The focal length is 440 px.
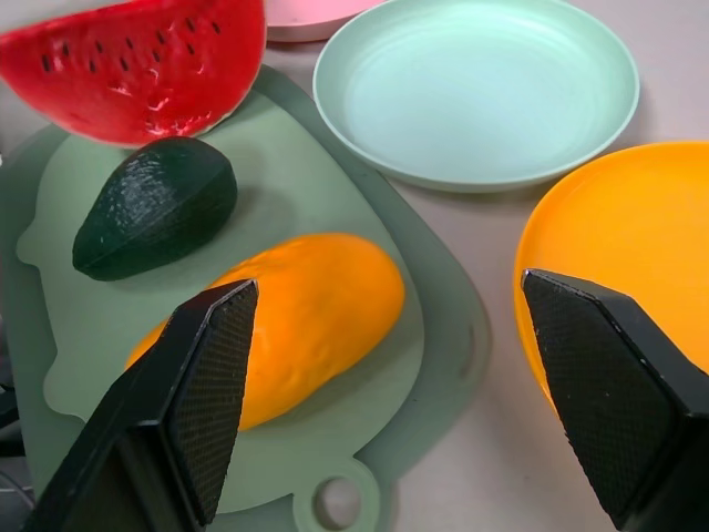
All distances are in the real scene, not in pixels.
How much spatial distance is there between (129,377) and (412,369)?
148 mm

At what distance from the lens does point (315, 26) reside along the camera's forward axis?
0.320m

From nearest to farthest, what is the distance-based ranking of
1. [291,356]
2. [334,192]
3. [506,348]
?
[291,356], [506,348], [334,192]

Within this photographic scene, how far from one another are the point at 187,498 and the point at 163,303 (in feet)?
0.583

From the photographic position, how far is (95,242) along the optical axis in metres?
0.197

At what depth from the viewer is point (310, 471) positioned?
6.95 inches

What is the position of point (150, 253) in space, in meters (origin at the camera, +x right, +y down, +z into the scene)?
(-0.092, -0.006, 0.201)

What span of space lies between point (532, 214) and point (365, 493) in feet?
0.480

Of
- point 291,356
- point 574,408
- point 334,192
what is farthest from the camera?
point 334,192

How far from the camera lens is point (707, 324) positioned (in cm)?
19.1

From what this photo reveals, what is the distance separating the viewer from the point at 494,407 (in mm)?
184

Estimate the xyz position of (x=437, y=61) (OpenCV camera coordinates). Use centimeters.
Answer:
(6.2, -14.4, 30.6)

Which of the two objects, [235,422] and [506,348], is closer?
[235,422]

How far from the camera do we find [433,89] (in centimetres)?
29.2

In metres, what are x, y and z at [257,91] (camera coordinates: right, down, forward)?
(-0.065, -0.124, 0.309)

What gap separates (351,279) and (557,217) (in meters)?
0.118

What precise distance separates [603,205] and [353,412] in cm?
16.2

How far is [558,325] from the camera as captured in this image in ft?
0.285

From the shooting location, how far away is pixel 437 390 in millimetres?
189

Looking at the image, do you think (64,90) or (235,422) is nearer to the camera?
(235,422)

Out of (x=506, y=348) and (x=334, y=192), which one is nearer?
(x=506, y=348)

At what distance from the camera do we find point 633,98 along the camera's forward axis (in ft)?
0.801

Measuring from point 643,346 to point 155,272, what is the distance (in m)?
0.227
